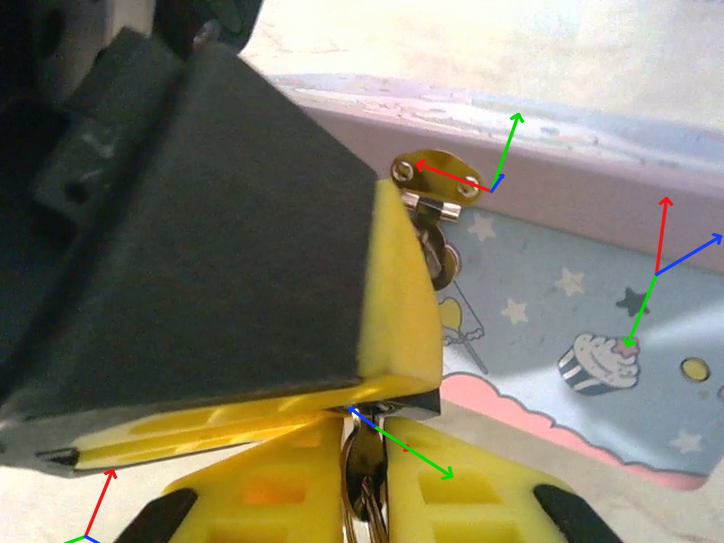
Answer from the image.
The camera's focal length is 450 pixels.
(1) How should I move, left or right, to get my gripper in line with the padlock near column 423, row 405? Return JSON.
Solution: {"result": "right"}
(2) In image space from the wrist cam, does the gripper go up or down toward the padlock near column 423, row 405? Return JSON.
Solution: {"result": "up"}
